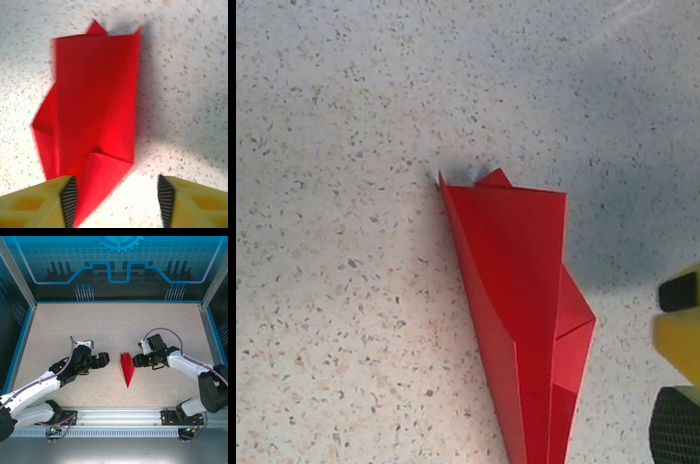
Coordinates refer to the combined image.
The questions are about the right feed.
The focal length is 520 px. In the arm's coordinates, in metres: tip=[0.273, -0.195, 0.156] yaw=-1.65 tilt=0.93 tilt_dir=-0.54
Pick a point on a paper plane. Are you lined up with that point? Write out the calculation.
Paper plane: pixel (525, 315)
Spot straight below the gripper: (245, 401)
Offset right in the image ≈ 0.115 m
Offset up in the image ≈ 0.039 m
Image right, in the arm's axes = (cos(yaw), sin(yaw)) = (cos(-1.65), sin(-1.65)) = (-0.079, -0.997)
Image up, in the arm's axes = (-sin(yaw), cos(yaw)) = (0.997, -0.079)
Move = offset right × image right + offset up × image up = 0.115 × (-0.079, -0.997) + 0.039 × (0.997, -0.079) = (0.030, -0.118) m
New position = tip + move = (0.273, -0.195) + (0.030, -0.118) = (0.303, -0.313) m
Length of the move = √(0.030² + (-0.118)²) = 0.122 m
Lined up (within 0.02 m)? 0.122 ≥ 0.02, so no
